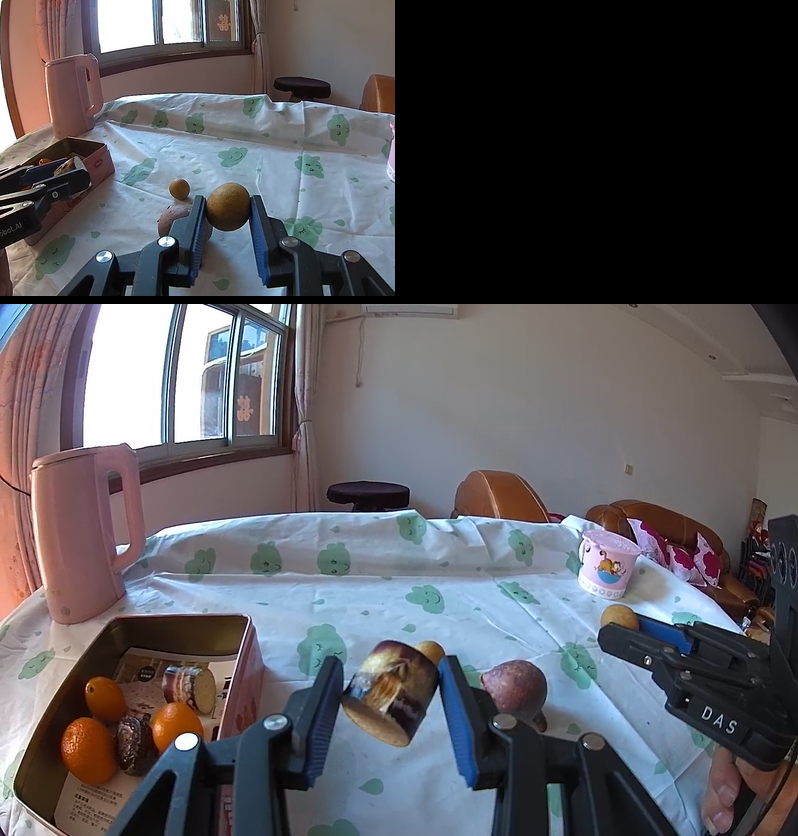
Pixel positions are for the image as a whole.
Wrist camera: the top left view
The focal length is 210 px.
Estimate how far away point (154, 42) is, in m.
1.400
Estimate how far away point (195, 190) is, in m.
0.264
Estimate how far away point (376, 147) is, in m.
0.312
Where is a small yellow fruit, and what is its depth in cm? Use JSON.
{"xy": [179, 188], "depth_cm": 24.5}
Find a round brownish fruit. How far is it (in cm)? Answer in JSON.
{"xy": [228, 206], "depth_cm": 10.7}
